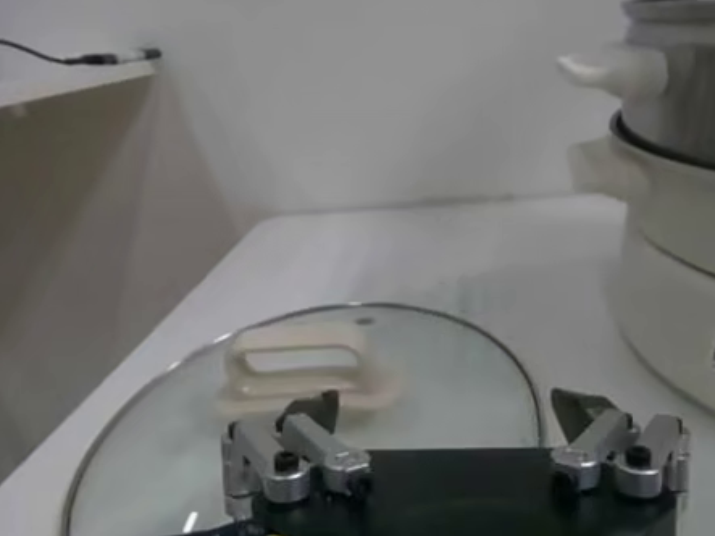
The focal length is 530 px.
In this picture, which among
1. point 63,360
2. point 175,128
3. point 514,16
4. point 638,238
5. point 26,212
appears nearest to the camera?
point 638,238

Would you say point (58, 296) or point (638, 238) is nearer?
point (638, 238)

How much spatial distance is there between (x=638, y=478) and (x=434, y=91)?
0.55 metres

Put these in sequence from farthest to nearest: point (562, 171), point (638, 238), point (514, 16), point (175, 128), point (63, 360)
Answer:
1. point (63, 360)
2. point (175, 128)
3. point (562, 171)
4. point (514, 16)
5. point (638, 238)

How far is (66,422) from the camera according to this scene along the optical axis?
0.39 m

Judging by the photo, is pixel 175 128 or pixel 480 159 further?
pixel 175 128

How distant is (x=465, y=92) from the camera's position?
61.3cm

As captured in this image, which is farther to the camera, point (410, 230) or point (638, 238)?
point (410, 230)

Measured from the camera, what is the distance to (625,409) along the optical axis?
0.30 meters

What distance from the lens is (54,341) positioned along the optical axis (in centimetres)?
89.4

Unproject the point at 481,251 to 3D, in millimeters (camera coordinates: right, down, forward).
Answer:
(128, -17, 533)

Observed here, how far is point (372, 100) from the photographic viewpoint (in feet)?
2.10

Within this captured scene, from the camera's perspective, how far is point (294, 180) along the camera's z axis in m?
0.70

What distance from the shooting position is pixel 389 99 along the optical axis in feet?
2.08

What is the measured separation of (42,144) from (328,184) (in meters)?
0.39

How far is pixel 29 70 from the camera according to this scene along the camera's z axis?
1.984 feet

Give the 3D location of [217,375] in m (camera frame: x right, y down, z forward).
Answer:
(-0.103, 0.080, 0.409)

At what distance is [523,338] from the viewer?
0.39 meters

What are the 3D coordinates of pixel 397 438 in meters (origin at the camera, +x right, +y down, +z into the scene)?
(0.025, 0.102, 0.316)

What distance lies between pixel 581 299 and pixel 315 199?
39.2cm

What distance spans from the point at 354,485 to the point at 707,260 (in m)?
0.22

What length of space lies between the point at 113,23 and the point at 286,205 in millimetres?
292

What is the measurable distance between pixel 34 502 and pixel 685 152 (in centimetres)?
40.6
